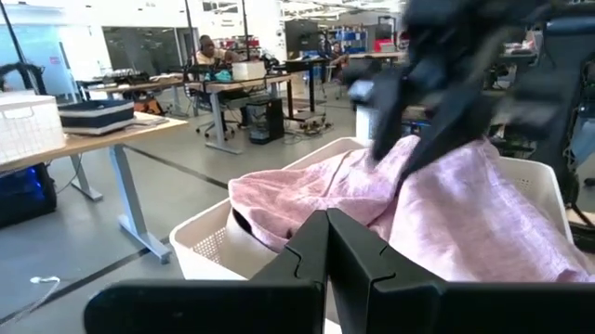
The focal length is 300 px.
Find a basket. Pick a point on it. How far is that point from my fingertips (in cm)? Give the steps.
Where the fingertips would meet: pixel (327, 222), depth ≈ 11.0 cm
Basket: pixel (32, 134), depth ≈ 118.5 cm
Forward = object depth - fingertip depth = 118.5 - 11.0 = 107.5 cm
Right of the fingertips ≈ -107.4 cm
Down from the fingertips ≈ -15.7 cm
Total distance = sqrt(forward^2 + right^2 + down^2) = sqrt(107.5^2 + (-107.4)^2 + (-15.7)^2) = 152.8 cm
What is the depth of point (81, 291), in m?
1.560
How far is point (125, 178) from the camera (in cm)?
183.7
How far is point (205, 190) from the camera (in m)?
2.672
